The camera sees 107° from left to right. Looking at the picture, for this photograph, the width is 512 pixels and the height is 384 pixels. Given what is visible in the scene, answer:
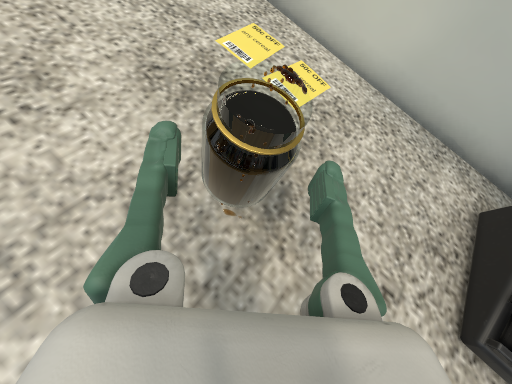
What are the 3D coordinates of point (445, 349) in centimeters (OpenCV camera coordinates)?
(19.3, 16.1, 19.5)

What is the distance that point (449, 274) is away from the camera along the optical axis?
0.23 m

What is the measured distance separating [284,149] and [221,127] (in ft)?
0.13

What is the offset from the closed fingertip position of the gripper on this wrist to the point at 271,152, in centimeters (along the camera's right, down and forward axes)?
(1.2, -0.2, -1.7)

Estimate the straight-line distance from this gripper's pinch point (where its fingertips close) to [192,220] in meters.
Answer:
0.09

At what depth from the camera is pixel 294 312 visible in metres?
0.17

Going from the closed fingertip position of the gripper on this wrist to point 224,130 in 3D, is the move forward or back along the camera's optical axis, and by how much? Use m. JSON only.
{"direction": "back", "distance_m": 0.020}

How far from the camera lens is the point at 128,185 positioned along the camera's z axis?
0.18m

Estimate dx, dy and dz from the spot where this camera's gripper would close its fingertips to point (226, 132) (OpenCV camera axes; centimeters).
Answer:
(-1.5, -1.3, -2.0)

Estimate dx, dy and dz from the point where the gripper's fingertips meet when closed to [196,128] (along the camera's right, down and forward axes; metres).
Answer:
(-0.066, -0.051, 0.086)

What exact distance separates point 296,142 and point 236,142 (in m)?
0.04

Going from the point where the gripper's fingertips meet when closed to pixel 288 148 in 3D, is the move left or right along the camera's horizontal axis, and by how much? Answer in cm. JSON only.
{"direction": "right", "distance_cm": 2.4}

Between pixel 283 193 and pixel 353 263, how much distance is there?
14.1 centimetres

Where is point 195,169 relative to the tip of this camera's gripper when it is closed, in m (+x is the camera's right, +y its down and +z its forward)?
(-0.060, -0.002, 0.066)

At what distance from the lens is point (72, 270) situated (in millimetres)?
144

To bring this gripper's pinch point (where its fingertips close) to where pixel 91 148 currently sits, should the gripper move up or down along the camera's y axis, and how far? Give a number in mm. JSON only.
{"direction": "up", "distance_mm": 19}

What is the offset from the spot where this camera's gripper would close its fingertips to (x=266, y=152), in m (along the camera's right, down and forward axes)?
(0.009, -0.002, -0.018)

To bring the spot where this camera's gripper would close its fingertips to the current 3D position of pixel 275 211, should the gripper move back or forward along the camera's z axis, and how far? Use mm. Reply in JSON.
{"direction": "forward", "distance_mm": 72}

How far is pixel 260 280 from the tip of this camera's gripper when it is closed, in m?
0.11

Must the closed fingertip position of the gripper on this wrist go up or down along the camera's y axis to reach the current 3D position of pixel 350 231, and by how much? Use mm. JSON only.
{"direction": "down", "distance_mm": 41}
